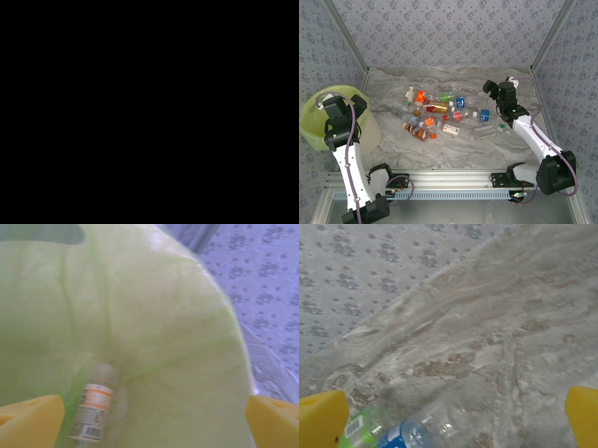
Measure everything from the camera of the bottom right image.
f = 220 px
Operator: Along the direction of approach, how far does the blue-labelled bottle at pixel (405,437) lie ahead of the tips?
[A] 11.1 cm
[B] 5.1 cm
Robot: [A] 11.1 cm
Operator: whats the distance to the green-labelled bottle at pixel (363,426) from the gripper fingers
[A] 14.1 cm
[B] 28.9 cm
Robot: [B] 28.9 cm
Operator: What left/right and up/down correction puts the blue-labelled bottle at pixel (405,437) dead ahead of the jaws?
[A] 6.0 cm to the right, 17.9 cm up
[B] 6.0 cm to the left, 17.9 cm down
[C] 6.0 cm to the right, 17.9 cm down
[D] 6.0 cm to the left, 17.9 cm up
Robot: [B] 6.0 cm to the left, 17.9 cm down
